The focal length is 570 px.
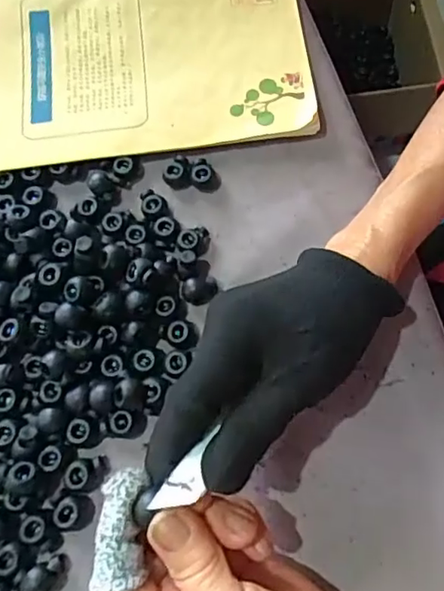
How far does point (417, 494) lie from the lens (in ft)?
1.001

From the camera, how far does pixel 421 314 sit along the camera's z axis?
32.4 cm

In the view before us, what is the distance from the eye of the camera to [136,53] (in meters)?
0.360

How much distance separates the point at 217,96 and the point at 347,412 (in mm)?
206

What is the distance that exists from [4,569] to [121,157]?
0.708 ft

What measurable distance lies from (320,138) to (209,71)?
0.282 feet

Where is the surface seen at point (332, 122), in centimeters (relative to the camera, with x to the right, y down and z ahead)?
(7.1, -11.2, 34.8)

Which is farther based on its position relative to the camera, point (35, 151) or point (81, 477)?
point (35, 151)

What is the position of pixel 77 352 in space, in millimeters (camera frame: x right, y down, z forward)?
(-73, 26, 321)

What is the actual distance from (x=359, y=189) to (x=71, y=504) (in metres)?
0.228

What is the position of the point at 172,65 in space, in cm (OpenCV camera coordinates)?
(-3.3, -15.1, 35.8)

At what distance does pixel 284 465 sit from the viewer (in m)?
0.317

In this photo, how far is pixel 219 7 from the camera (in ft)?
1.185

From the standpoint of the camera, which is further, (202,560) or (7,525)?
(7,525)

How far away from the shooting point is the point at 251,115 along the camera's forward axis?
1.136 ft

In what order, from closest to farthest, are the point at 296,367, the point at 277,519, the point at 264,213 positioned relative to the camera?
the point at 296,367 < the point at 277,519 < the point at 264,213

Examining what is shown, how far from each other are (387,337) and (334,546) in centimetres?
10.6

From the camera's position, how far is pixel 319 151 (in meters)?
0.347

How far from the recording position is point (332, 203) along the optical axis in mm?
340

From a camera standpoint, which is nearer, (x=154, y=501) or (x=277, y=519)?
(x=154, y=501)

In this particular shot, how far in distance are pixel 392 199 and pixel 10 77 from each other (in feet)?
0.833

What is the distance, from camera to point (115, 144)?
35.3 cm

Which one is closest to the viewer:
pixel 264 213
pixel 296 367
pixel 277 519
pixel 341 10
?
pixel 296 367
